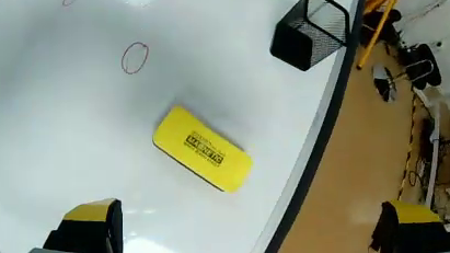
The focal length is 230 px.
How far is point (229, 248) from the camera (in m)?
0.242
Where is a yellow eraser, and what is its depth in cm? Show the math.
Location: (182, 135)
Opposite edges: (162, 121), (243, 180)
Size in pixels = √((243 - 162)² + (180 - 121)²) = 100 px
Actual size ≈ 11.0 cm
Depth = focal length × actual size / size in pixels = 230 × 11.0 / 100 = 25.3 cm
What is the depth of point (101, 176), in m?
0.207
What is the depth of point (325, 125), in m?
0.360
